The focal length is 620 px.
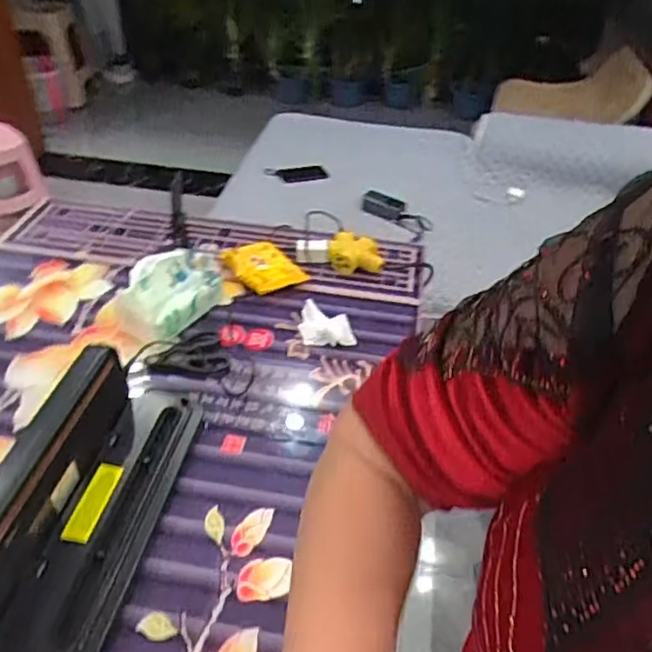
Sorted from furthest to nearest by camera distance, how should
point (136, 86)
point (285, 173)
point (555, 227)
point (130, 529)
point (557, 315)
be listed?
point (136, 86) → point (555, 227) → point (285, 173) → point (130, 529) → point (557, 315)

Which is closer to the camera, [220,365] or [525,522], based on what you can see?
[525,522]

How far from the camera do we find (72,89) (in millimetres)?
2462

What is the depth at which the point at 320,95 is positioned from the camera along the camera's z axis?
2.668 m

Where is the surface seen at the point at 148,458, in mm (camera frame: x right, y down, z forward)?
(-222, 166, 777)

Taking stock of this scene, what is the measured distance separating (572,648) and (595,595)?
2.1 cm

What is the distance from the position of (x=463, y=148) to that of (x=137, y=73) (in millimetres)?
1303

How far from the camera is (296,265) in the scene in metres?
1.068

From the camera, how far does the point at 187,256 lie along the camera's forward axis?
94.7 centimetres

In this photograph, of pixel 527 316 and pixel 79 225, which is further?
pixel 79 225

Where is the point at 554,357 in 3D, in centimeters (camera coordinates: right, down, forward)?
(9.4, 1.3, 25.7)

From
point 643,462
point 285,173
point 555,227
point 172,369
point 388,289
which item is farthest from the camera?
point 555,227

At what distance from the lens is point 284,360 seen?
0.921 m

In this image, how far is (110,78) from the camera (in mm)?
2414

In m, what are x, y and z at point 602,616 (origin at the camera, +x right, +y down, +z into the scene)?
(0.100, 0.105, 0.224)

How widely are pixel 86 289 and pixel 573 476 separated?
923mm

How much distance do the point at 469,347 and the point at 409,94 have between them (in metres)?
2.219

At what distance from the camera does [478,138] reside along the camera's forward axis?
6.799ft

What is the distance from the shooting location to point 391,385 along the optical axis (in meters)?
0.340

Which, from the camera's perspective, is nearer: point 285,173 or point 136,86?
point 285,173

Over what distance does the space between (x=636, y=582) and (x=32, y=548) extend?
63.9 cm

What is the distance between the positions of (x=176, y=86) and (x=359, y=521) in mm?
2490

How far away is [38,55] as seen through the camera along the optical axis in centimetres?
222.4
